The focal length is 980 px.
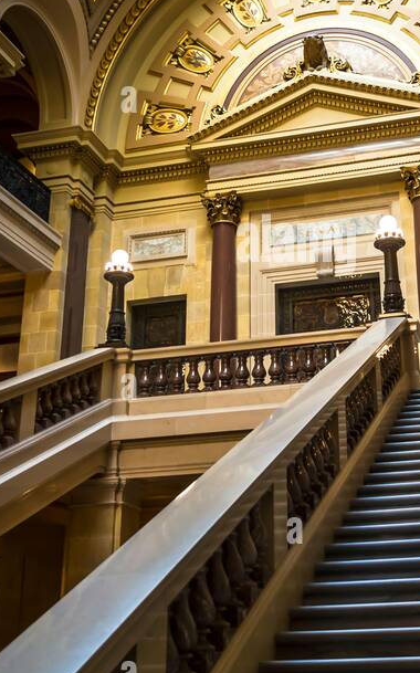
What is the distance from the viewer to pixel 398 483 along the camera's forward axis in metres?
6.90

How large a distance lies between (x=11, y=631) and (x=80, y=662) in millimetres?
10533

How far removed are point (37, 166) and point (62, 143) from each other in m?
0.64

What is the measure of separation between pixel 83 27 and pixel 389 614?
47.9 ft

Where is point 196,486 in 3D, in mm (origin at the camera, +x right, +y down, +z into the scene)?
(-58, 689, 4552)

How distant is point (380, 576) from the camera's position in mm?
5283

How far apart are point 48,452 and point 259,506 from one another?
16.2 ft

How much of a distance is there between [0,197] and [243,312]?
436 cm

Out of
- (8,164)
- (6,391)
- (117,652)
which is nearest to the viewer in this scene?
(117,652)

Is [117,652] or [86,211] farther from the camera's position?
[86,211]

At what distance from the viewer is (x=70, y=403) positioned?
414 inches

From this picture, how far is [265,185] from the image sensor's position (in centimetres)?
1674

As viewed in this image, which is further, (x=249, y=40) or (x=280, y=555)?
(x=249, y=40)

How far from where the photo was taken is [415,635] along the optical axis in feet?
14.4

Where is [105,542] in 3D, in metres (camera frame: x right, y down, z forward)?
(-1.07, 2.13, 10.40)

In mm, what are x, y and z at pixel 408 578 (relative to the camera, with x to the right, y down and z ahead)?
(1025, 1246, 5021)

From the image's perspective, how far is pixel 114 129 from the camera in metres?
18.2

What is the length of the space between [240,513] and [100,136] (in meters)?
14.2

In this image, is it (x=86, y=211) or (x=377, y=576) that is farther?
(x=86, y=211)

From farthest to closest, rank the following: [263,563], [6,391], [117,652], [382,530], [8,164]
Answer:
[8,164] > [6,391] > [382,530] > [263,563] > [117,652]

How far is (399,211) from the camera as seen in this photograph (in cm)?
1608

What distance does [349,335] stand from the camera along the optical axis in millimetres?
10982

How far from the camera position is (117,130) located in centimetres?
1823
